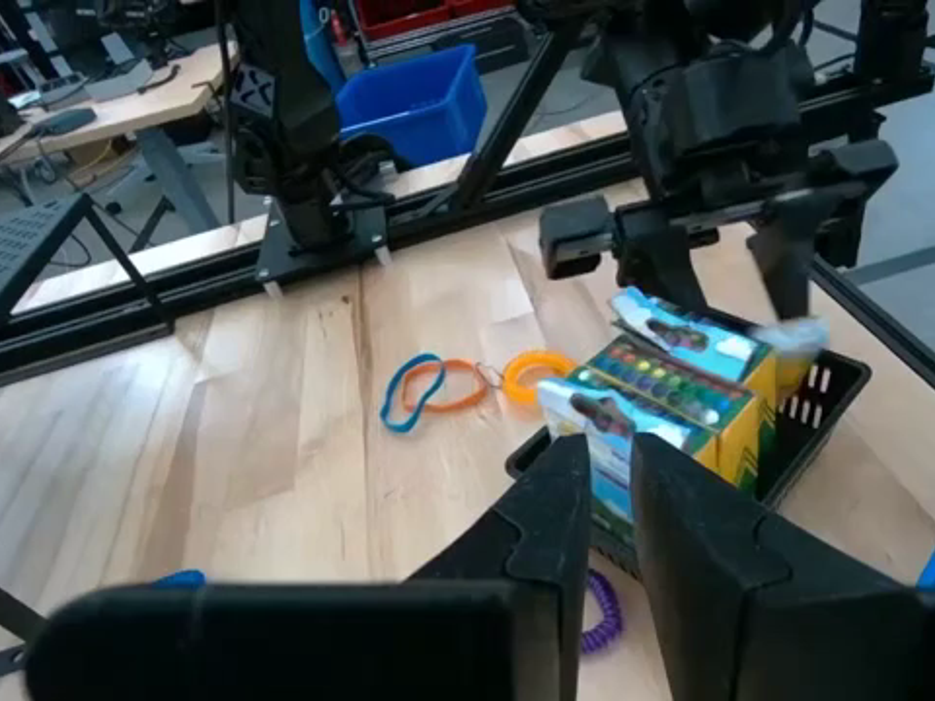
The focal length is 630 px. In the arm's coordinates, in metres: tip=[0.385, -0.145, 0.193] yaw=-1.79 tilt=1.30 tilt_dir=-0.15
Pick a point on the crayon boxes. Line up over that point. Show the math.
Crayon boxes: at (676, 380)
Going straight down, the gripper lands: below the image
Error right in the image ≈ 0.020 m
Error up in the image ≈ 0.126 m
Image right, in the arm's axes = (cos(yaw), sin(yaw)) = (cos(-1.79), sin(-1.79)) = (-0.217, -0.976)
Image up, in the arm's axes = (-sin(yaw), cos(yaw)) = (0.976, -0.217)
Move = error right * image right + error up * image up = 0.020 * (-0.217, -0.976) + 0.126 * (0.976, -0.217) = (0.119, -0.047) m
Goal = tip + move = (0.385, -0.145) + (0.119, -0.047) = (0.504, -0.192) m
Length of the move = sqrt(0.119^2 + (-0.047)^2) = 0.128 m
Already lined up (within 0.02 m)? 0.128 >= 0.02, so no
